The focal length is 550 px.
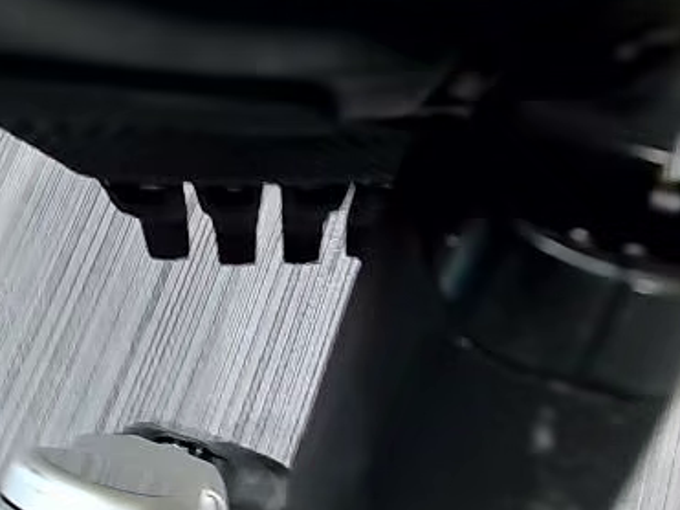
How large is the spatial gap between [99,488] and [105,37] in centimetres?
22.9

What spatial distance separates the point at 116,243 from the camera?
0.615m

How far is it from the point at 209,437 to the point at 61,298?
0.225 metres

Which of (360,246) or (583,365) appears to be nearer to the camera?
(583,365)

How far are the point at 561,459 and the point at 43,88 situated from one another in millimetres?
64

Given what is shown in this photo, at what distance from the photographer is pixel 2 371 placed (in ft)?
1.808

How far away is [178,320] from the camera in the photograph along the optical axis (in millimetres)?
592

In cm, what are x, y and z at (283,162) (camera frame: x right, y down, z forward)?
(-0.8, -1.2, 7.7)

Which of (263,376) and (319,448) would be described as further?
(263,376)

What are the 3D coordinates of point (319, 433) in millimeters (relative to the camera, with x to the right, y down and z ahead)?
(-3, 23, 69)

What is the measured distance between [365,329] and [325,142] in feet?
0.075

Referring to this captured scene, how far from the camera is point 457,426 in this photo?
0.055m

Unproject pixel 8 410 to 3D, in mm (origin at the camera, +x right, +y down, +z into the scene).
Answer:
(-346, 160, 538)

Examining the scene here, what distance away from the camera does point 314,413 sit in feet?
0.235

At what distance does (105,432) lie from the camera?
0.540 metres

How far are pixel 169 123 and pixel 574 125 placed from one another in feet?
0.140

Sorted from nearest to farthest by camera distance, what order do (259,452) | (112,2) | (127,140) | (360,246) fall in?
1. (112,2)
2. (127,140)
3. (360,246)
4. (259,452)

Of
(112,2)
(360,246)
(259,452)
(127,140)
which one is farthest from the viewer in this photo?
(259,452)

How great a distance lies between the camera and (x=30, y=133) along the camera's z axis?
7.1 cm

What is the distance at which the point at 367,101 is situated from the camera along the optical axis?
59 millimetres

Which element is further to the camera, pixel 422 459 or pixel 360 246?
pixel 360 246

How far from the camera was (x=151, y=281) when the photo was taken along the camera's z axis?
23.77 inches
